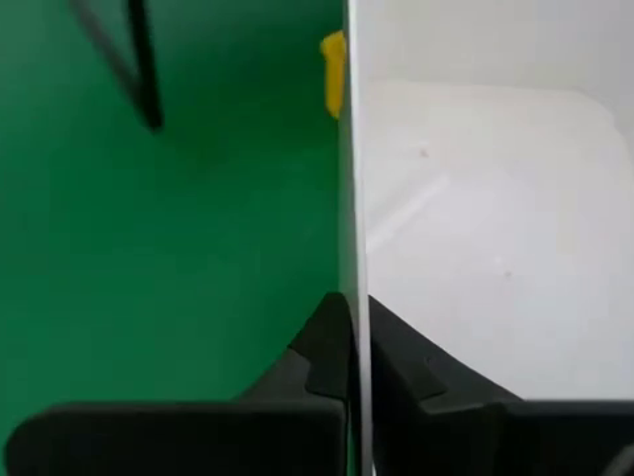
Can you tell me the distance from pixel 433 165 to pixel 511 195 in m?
0.04

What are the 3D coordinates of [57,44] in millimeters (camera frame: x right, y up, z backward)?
(-191, 143, -308)

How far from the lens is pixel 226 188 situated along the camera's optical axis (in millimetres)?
289

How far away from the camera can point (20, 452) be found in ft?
0.12

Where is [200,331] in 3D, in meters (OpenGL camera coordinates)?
(-0.067, -0.053, -0.243)

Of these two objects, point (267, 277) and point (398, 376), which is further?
point (267, 277)

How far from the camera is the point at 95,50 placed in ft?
1.03

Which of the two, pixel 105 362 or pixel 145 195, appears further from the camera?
pixel 145 195

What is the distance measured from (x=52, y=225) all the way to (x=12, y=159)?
5.5 centimetres

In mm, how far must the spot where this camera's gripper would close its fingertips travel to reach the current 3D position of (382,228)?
91

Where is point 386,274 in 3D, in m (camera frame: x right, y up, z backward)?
(0.030, -0.016, -0.186)

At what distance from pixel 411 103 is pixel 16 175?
0.24 m

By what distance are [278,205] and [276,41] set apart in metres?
0.16

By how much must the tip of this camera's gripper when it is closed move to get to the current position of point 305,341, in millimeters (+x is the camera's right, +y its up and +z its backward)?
(-9, 1, 32)

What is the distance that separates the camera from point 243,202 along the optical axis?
28.8 centimetres

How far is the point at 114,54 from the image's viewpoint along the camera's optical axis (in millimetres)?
314

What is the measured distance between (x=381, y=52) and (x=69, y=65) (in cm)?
22.9

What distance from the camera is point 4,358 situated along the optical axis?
0.694ft

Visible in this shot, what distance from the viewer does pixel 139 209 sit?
26.7 cm

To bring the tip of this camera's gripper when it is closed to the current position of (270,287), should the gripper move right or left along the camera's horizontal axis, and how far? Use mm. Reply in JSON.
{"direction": "left", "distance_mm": 37}

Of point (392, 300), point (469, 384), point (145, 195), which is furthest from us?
point (145, 195)

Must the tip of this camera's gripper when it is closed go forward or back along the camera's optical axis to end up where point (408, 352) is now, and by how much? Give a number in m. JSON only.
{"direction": "back", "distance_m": 0.037}

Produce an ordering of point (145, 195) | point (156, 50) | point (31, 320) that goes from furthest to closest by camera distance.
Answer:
point (156, 50), point (145, 195), point (31, 320)

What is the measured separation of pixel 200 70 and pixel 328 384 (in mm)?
320

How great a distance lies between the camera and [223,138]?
12.09 inches

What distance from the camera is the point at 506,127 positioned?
8.91 inches

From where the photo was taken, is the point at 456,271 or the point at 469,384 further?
the point at 456,271
